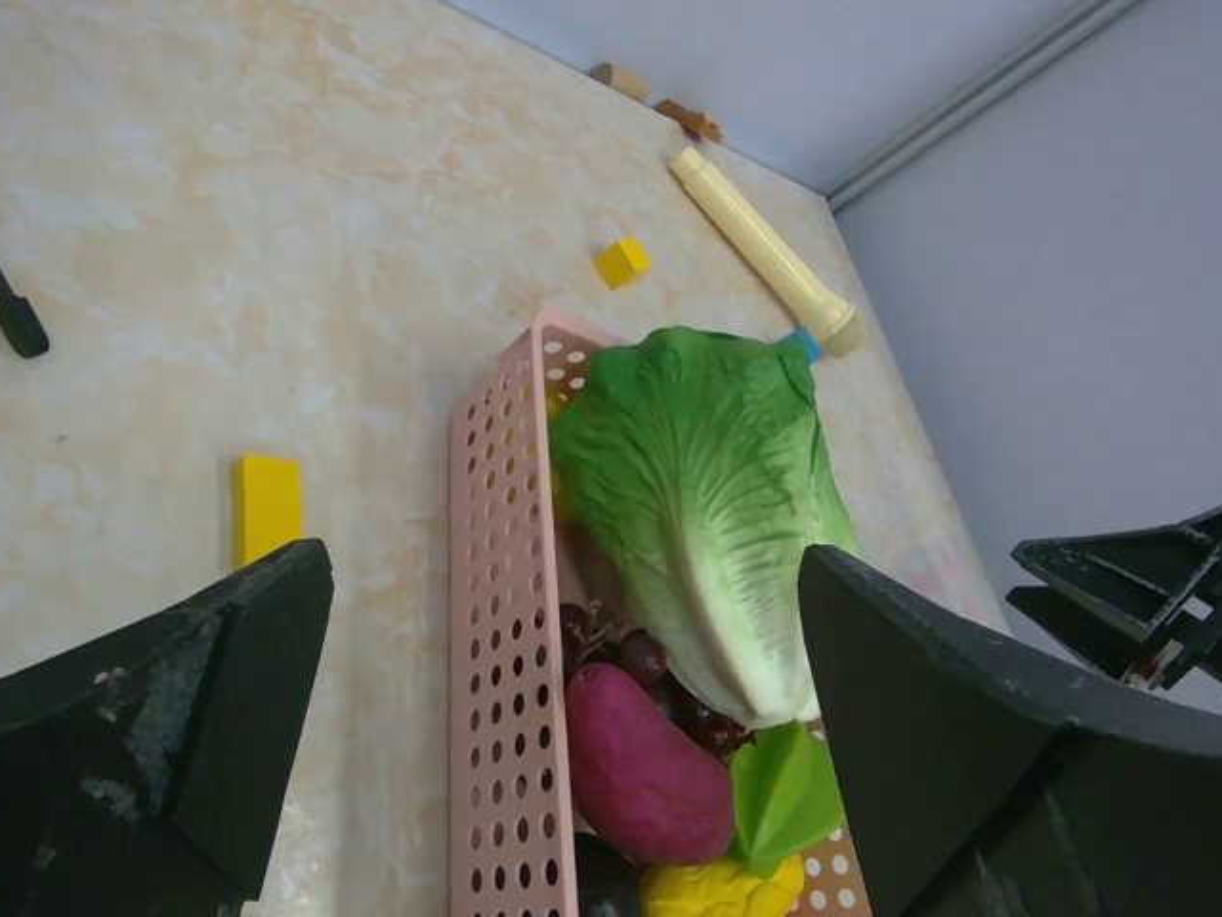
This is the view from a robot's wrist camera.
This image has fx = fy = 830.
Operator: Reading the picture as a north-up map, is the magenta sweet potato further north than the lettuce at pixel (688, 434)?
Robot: No
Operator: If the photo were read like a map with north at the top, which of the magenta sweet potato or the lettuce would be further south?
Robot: The magenta sweet potato
